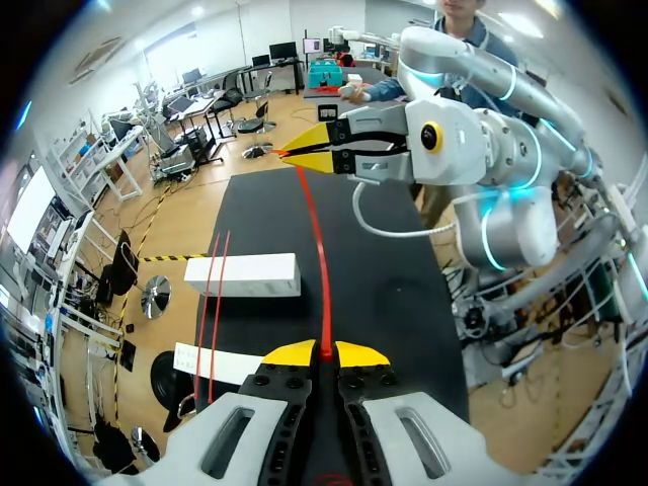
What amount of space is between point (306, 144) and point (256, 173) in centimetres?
71.5

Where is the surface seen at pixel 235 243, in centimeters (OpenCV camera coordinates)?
(-28.7, -2.1, 61.6)

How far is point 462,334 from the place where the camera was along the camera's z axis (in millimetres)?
1051

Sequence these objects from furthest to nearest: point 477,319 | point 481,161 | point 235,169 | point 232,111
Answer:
point 232,111
point 235,169
point 477,319
point 481,161

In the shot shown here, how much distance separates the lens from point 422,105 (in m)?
0.142

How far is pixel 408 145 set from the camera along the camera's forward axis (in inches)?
7.26

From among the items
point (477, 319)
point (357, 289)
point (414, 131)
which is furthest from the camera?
point (477, 319)

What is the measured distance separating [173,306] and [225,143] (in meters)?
2.276

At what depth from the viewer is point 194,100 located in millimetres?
1669

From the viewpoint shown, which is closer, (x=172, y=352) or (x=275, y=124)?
(x=172, y=352)

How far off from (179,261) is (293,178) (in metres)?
1.358

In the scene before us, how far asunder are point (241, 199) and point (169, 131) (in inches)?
161.51

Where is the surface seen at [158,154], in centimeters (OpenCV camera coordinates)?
(-243.7, -137.5, 211.1)

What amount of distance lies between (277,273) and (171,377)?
0.824 meters

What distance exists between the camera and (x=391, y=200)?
0.706 m

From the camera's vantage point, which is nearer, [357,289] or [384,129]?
[384,129]

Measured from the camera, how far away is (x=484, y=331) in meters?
0.923

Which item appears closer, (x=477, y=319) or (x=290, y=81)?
(x=477, y=319)

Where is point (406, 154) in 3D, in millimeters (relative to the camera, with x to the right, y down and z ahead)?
(78, -96, 190)

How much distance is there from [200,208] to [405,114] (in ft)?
6.911

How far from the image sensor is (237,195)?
0.732 m

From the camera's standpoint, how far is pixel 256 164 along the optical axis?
6.972 ft

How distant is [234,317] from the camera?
1.621 ft
